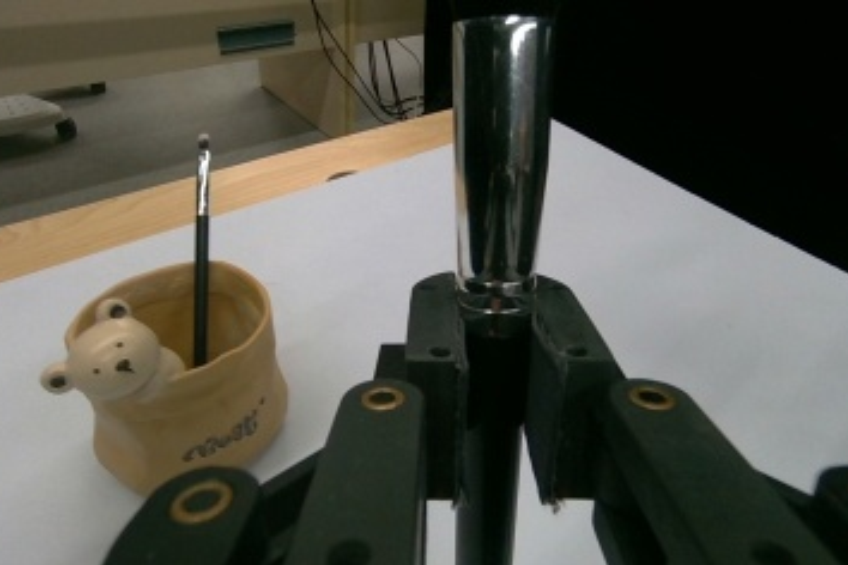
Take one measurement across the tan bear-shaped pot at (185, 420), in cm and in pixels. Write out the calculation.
Actual size ≈ 7.0 cm
Edge pixels: (89, 399), (273, 347)
Size in the image = sqrt((273 - 89)^2 + (399 - 347)^2) = 191 px
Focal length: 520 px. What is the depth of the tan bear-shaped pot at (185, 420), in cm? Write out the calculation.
Depth = focal length * actual size / size in the image = 520 * 7.0 / 191 = 19.1 cm
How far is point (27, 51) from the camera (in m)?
1.091
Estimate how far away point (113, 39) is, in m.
1.176
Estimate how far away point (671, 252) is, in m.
0.422
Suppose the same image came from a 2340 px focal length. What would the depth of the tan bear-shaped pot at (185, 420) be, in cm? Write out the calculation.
Depth = focal length * actual size / size in the image = 2340 * 7.0 / 191 = 85.8 cm
